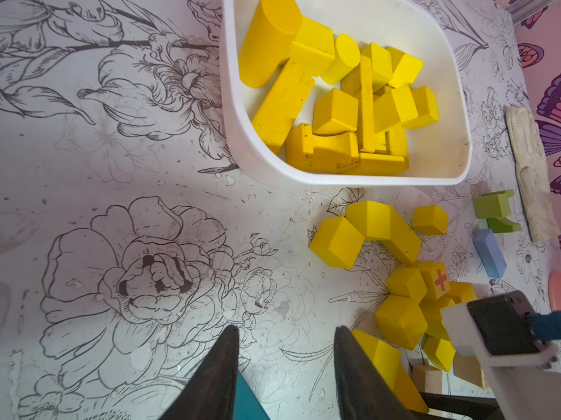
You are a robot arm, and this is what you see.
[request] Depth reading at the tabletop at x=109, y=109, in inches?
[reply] 6.2
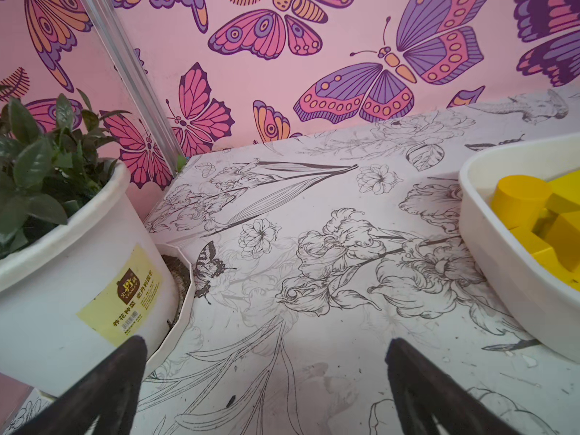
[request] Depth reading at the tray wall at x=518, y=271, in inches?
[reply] 6.4
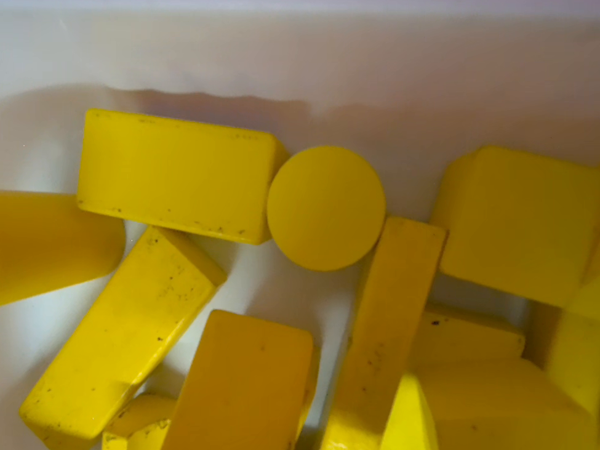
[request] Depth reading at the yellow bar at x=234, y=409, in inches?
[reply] 3.7
